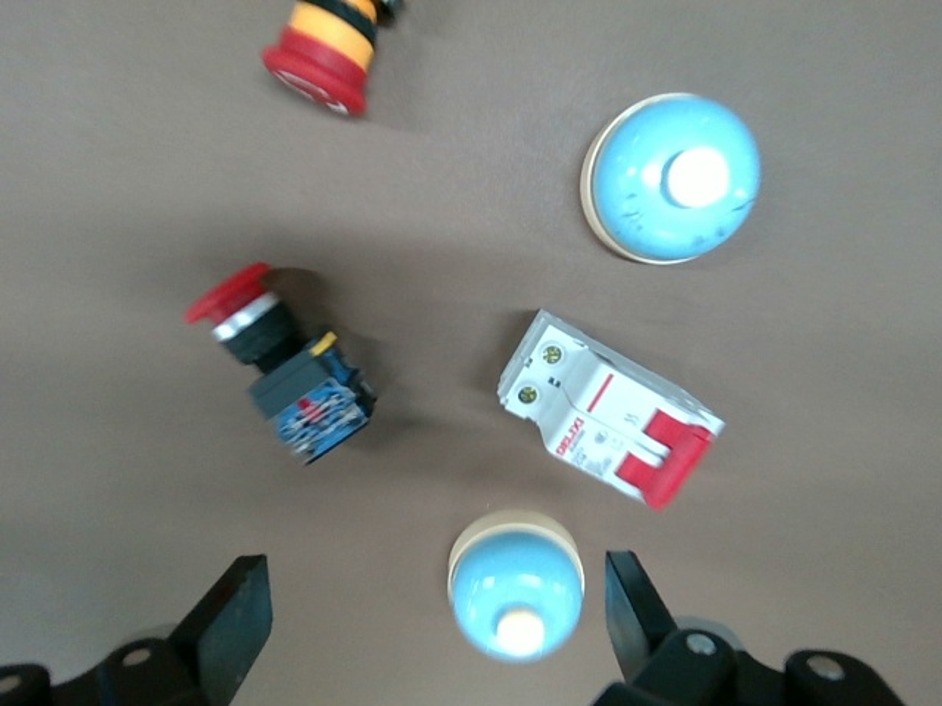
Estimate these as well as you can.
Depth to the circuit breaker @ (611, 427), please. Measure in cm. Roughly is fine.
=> That's 19 centimeters.
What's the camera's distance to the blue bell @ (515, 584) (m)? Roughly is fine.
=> It's 0.24 meters away.
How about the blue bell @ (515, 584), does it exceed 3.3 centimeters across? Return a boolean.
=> true
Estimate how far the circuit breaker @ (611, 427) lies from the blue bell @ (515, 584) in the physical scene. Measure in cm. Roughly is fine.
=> Just about 9 centimeters.
